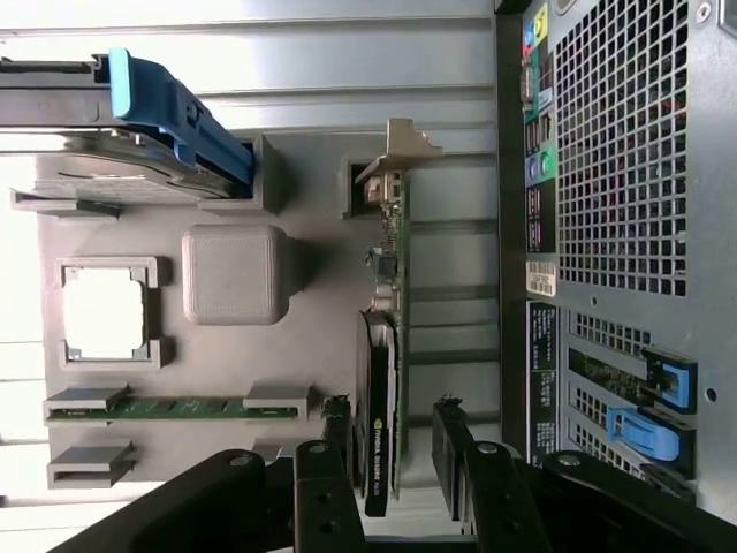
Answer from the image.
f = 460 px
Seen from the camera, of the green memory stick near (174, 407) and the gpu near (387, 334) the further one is the green memory stick.
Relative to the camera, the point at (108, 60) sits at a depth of 0.12 metres.
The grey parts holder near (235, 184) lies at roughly 0.22 metres from the camera.
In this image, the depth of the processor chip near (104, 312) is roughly 0.25 metres.
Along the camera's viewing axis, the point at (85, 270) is 0.25 metres out.
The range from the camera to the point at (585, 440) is 0.24 metres.
